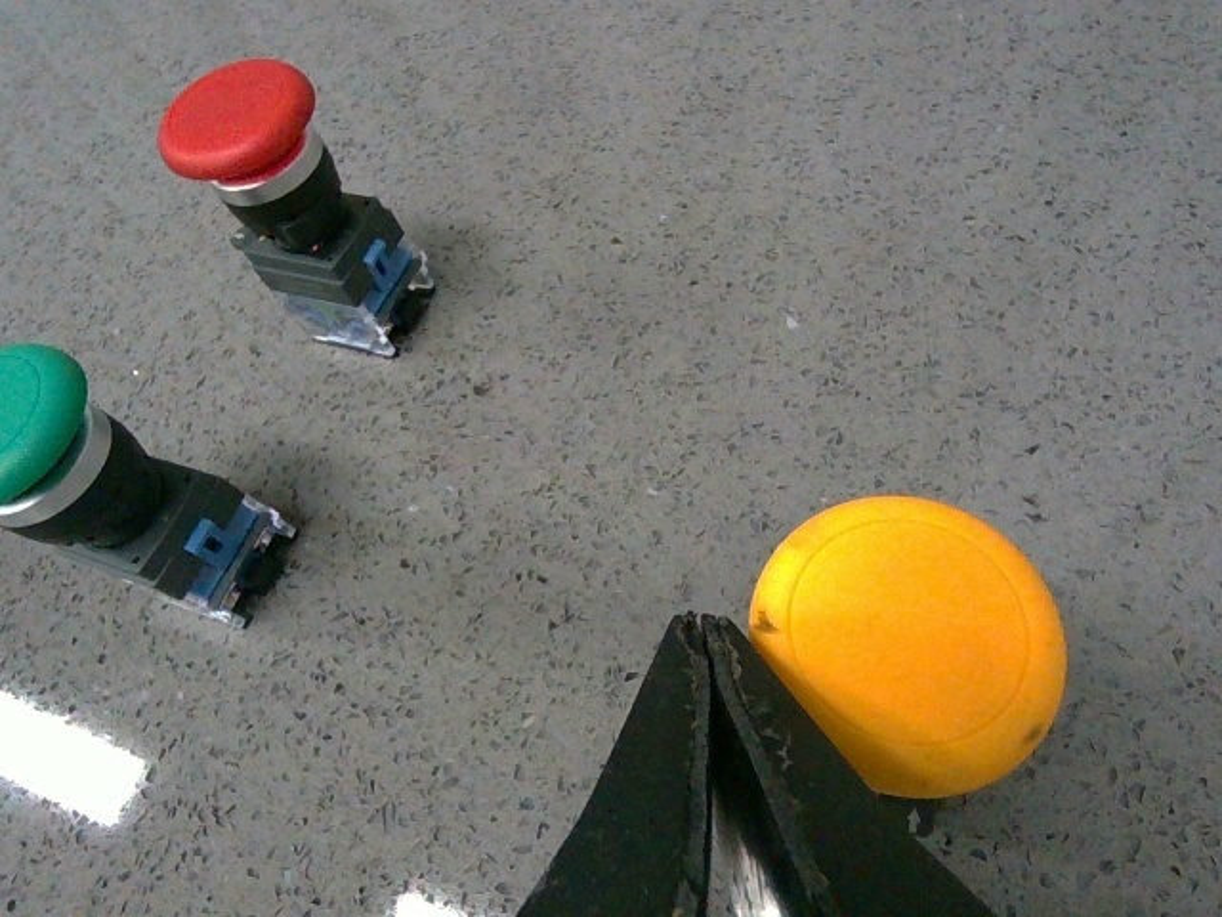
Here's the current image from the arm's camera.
(1) Could you tell me the width of the red-capped button at (239,119)? Round it.
Solution: ~3 cm.
(2) Which of the two, the red-capped button at (239,119) or the yellow button at (902,619), is further from the camera?
Solution: The red-capped button.
(3) How far is the green button at (44,390) from me, looking through this camera? Round it.
Solution: ~14 cm.
